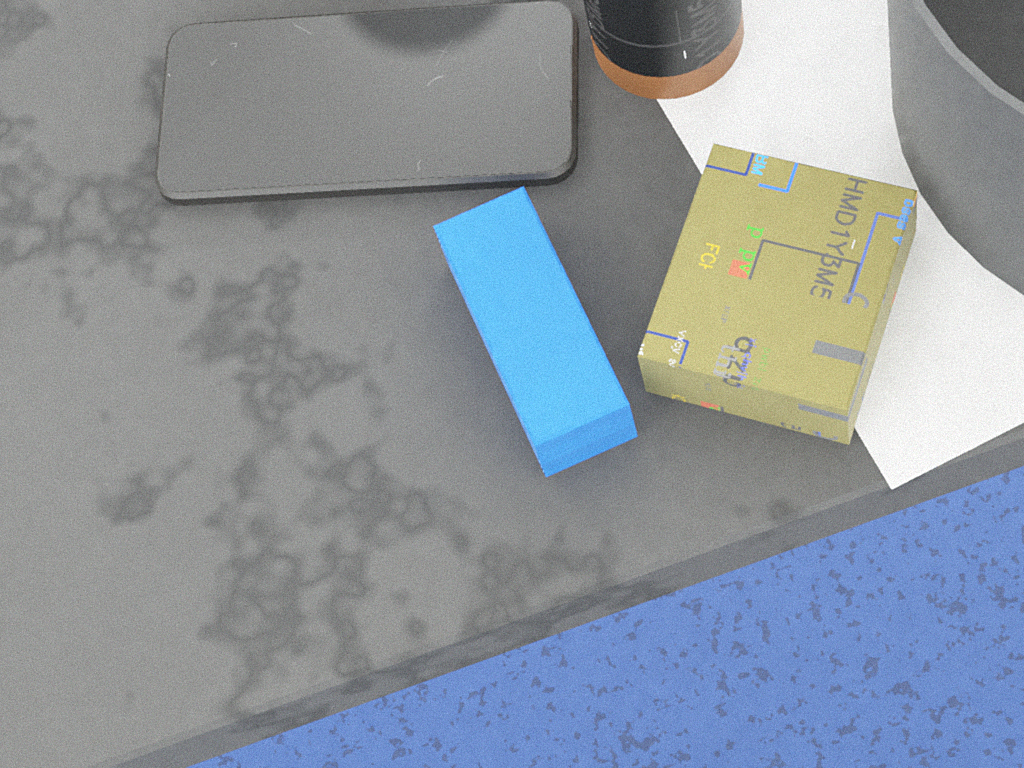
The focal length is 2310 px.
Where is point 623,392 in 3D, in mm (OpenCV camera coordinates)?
(35, 3, 728)

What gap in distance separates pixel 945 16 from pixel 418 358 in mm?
216

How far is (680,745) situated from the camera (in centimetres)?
154.2

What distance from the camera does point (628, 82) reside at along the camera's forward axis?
79.7 cm

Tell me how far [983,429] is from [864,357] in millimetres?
49

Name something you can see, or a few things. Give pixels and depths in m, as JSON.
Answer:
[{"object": "box", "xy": [779, 292], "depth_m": 0.731}]

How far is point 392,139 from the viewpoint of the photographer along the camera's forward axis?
31.51 inches

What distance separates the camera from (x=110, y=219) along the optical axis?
2.670ft

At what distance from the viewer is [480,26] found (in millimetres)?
814

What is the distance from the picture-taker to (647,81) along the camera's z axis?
2.593 ft

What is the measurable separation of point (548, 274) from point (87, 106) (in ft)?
0.649

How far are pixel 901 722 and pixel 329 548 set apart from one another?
855mm

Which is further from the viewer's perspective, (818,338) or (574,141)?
(574,141)

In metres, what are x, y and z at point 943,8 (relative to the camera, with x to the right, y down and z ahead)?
(0.148, -0.129, 0.793)

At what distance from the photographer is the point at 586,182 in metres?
0.792

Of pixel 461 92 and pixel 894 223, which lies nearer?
pixel 894 223

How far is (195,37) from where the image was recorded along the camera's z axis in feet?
2.722

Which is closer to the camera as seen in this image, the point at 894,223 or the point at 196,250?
the point at 894,223
